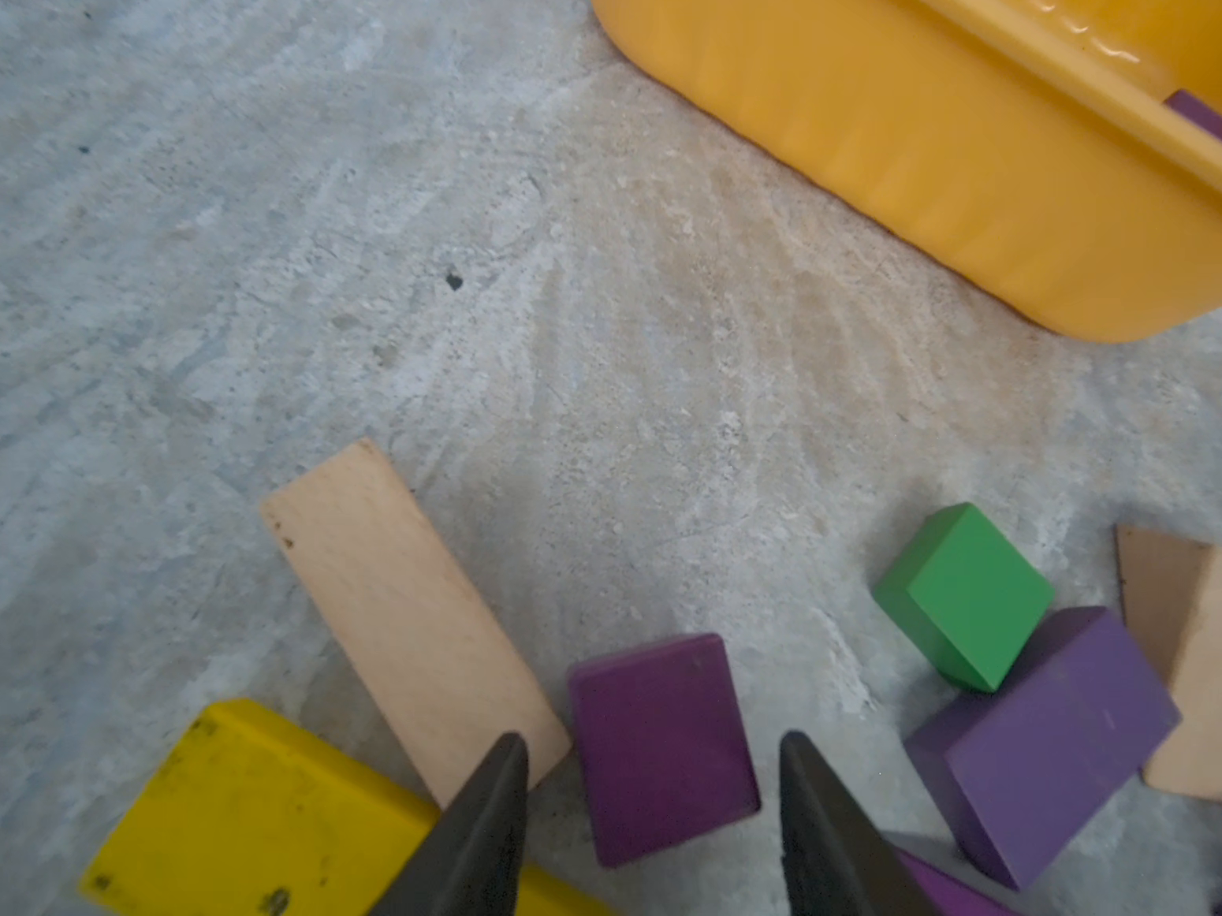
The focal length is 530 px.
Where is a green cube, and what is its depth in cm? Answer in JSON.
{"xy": [963, 595], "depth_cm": 12.5}
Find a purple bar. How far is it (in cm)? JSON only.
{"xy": [1022, 756], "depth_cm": 11.6}
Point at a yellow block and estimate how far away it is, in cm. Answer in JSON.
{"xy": [265, 825], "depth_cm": 9.1}
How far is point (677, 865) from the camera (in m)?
0.112
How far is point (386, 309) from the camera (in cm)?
13.7
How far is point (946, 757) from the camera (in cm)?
11.3
